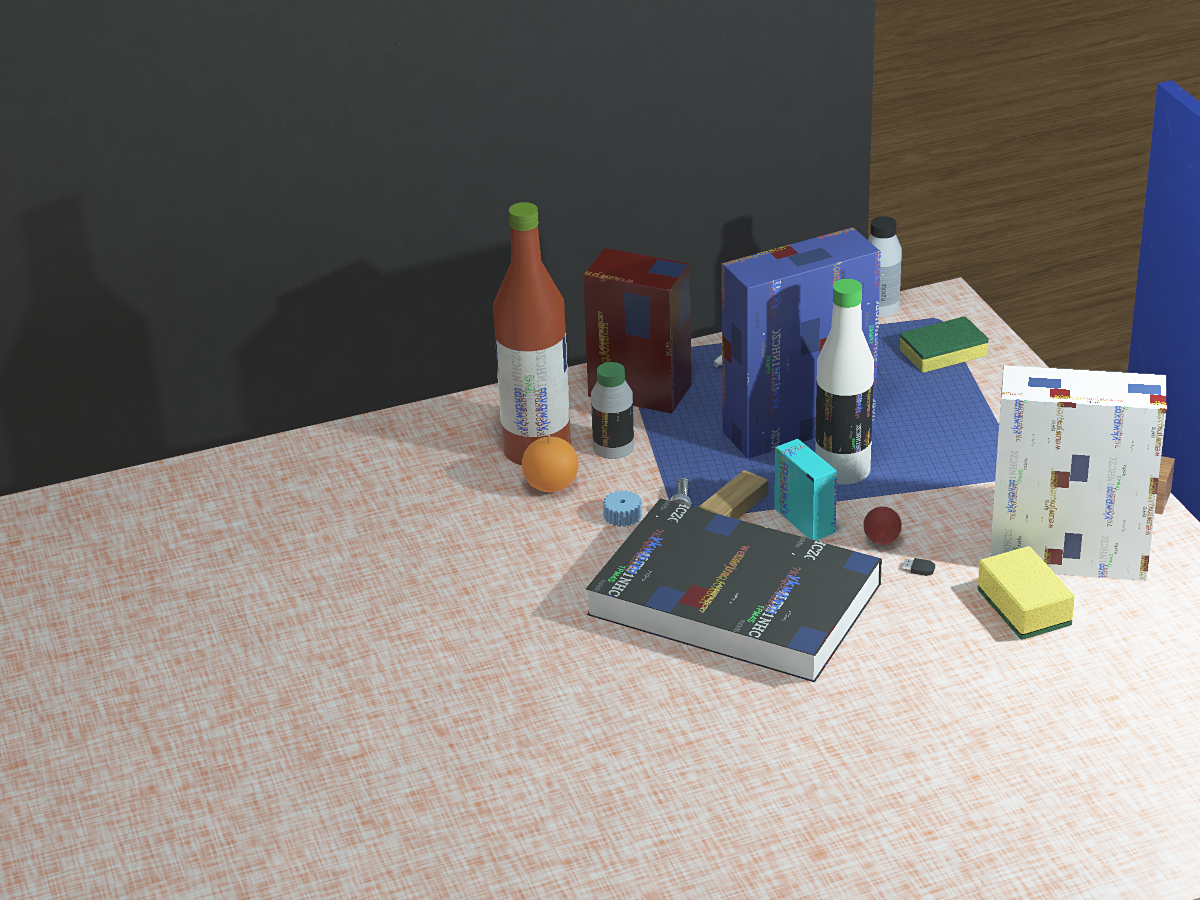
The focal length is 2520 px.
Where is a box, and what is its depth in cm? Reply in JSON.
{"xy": [805, 490], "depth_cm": 260.6}
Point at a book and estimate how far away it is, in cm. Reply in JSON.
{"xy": [735, 588], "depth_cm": 251.4}
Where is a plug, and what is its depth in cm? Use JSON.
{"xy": [919, 566], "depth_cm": 257.8}
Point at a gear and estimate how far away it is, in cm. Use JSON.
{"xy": [622, 508], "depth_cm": 265.8}
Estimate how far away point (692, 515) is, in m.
2.618
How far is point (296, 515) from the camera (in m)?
2.699
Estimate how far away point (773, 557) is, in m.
2.554
